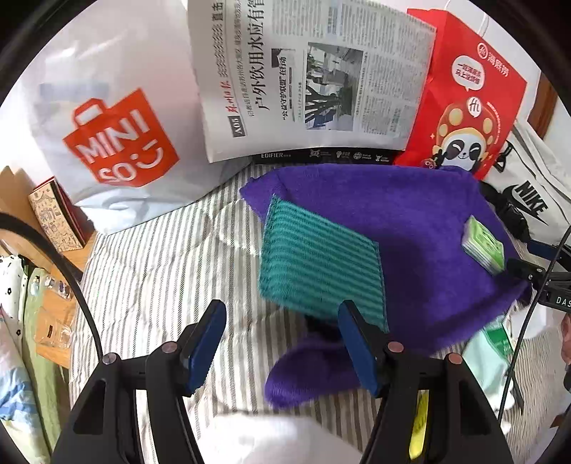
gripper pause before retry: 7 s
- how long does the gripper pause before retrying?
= 7 seconds
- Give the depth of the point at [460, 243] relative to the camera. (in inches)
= 8.6
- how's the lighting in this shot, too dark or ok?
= It's bright and clear enough to make out the main items.
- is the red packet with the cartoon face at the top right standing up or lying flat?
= standing up
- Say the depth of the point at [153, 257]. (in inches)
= 8.1
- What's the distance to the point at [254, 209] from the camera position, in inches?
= 8.5
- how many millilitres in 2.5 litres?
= 2500 ml
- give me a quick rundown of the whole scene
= A cluttered surface covered in printed paper holds a purple item with a teal ribbed piece on it. A white plastic bag with an orange-red print, a newspaper sheet and a red cartoon packet stand along the back. Black gripper fingers reach in from the bottom, and more odds and ends sit around the edges.
